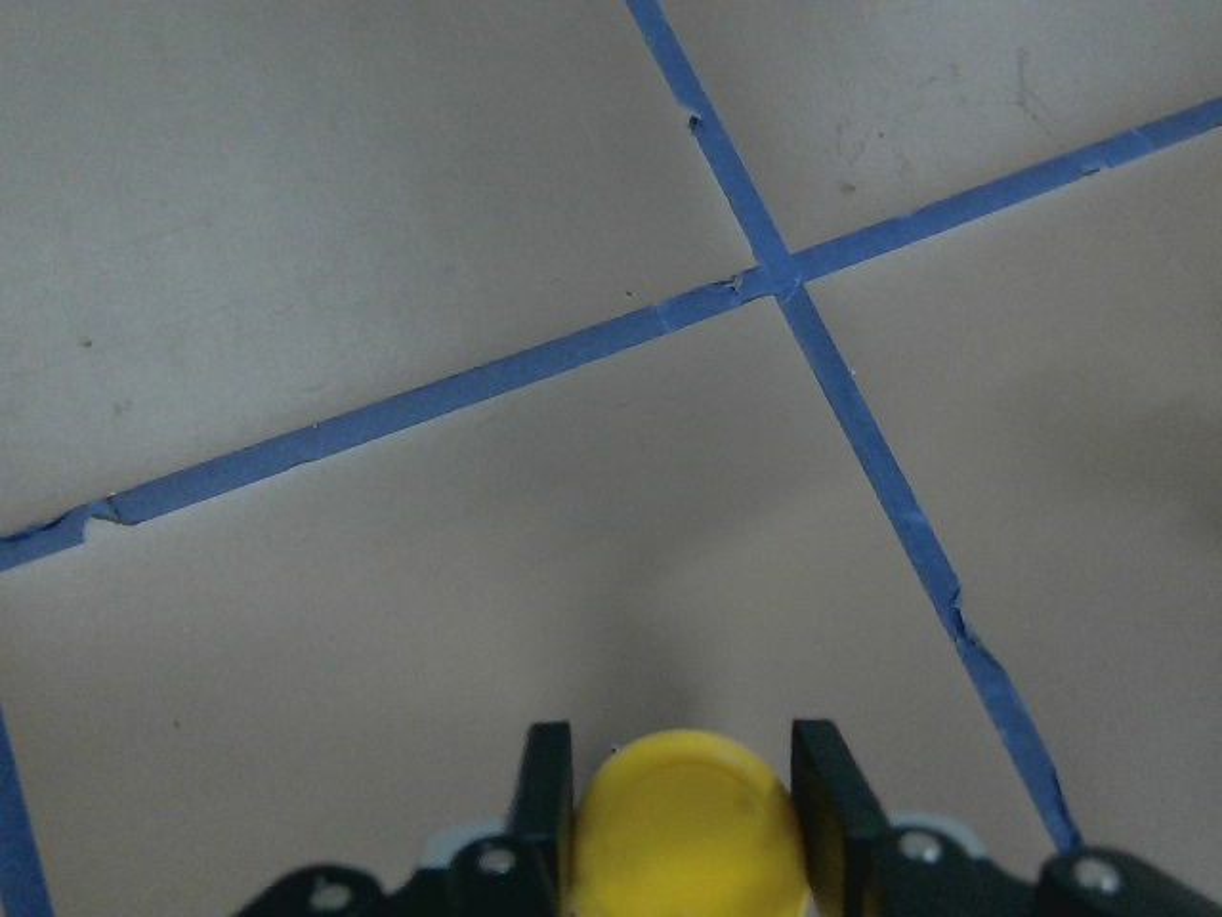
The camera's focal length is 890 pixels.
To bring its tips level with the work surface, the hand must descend 7 centimetres.
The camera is 24 centimetres above the work surface.
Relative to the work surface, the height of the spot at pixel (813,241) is 0 centimetres.
